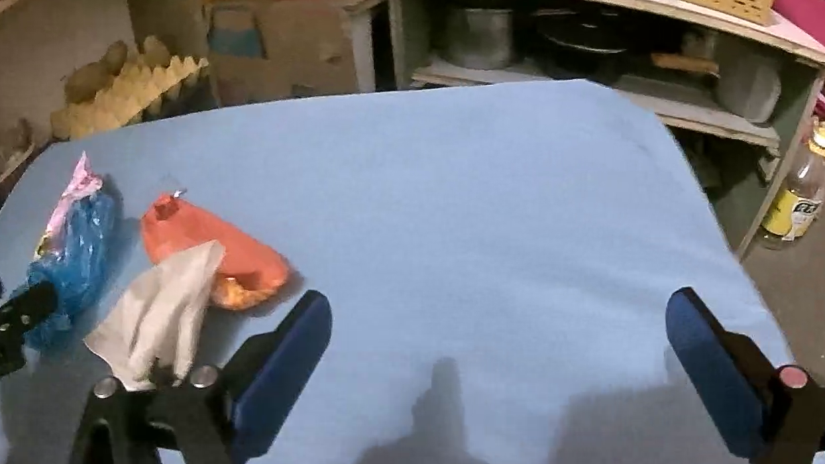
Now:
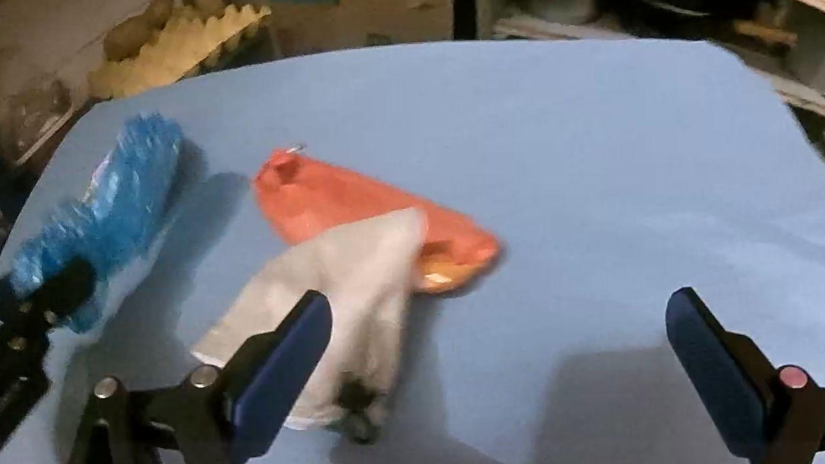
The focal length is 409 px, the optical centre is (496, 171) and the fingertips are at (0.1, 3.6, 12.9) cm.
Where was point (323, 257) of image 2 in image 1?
[159, 275]
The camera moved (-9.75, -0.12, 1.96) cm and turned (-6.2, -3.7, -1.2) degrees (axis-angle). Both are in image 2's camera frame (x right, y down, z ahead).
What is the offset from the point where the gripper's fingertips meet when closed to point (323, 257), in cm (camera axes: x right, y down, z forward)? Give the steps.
In image 1: (159, 275)
Lens distortion: too large to triangulate
Depth by eye ≈ 15.0 cm
Right of the camera ≈ -6.9 cm
Down from the camera ≈ 3.4 cm
Offset = (right, down, depth) - fingertips = (-6.9, 3.4, 15.0) - (0.1, 3.6, 12.9) = (-7.0, -0.2, 2.1) cm
Between the fingers? no
